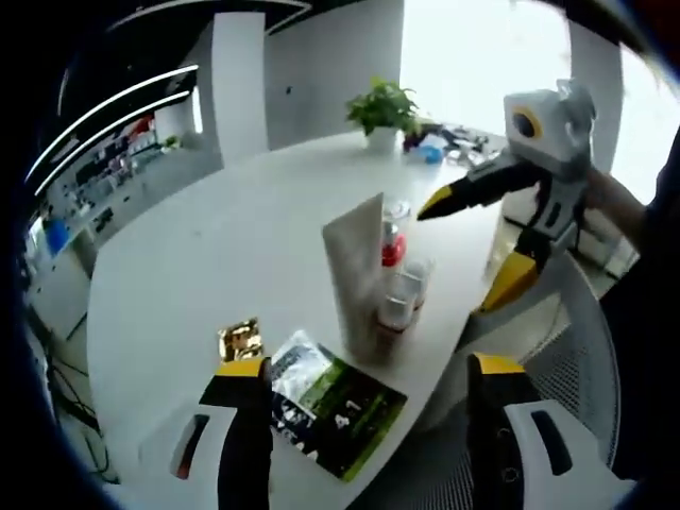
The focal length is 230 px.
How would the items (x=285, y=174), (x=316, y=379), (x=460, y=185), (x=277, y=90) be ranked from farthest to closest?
(x=277, y=90) → (x=285, y=174) → (x=316, y=379) → (x=460, y=185)

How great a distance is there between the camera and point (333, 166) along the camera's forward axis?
792 mm

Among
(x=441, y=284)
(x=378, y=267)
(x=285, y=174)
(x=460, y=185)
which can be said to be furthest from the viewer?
(x=285, y=174)

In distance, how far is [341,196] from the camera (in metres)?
0.577

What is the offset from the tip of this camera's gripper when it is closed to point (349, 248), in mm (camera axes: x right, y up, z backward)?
(-4, 58, -9)

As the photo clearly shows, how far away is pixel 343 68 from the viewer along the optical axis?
1847mm

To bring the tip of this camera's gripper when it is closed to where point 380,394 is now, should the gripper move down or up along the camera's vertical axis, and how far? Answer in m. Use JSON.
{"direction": "down", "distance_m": 0.091}

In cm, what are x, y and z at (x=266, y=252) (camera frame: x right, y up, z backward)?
(-17.7, 1.7, -39.8)

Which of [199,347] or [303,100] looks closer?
[199,347]

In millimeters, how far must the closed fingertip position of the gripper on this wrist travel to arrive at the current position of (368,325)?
68

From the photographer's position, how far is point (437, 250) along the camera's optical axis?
0.400 metres

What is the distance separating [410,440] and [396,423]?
26 mm

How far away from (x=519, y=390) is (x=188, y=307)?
1.372ft

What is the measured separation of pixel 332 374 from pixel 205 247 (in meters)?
0.397

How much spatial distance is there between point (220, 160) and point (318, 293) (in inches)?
103.69

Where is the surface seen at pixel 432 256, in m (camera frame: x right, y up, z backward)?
(0.128, 0.009, -0.386)

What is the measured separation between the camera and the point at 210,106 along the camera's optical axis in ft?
5.252

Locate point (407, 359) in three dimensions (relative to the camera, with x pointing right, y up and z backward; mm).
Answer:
(55, -115, -243)

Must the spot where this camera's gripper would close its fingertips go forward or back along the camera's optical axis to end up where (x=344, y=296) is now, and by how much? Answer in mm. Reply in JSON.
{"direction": "forward", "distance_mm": 34}

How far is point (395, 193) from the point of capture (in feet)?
1.936

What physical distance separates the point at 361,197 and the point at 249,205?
31.1cm

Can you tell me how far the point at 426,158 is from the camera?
83.8 centimetres

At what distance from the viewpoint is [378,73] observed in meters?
1.774

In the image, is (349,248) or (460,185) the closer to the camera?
(349,248)

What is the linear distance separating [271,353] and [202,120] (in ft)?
9.765

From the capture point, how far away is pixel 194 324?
268mm

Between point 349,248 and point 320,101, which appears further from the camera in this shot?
point 320,101
